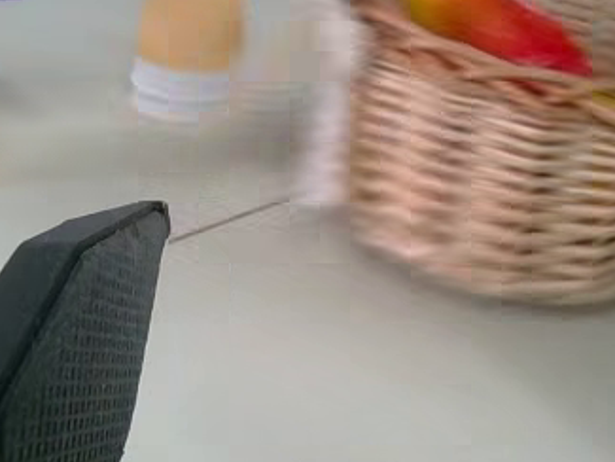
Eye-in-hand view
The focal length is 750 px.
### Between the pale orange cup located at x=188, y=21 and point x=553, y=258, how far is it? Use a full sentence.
A straight line from point x=553, y=258 to the pale orange cup located at x=188, y=21 would be 25.0 cm long.

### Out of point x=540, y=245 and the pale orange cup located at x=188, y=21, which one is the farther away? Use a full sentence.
Comparing point x=540, y=245 with the pale orange cup located at x=188, y=21, the object at greater depth is the pale orange cup located at x=188, y=21.

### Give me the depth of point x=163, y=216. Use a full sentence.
The camera sees point x=163, y=216 at a depth of 10.6 cm.

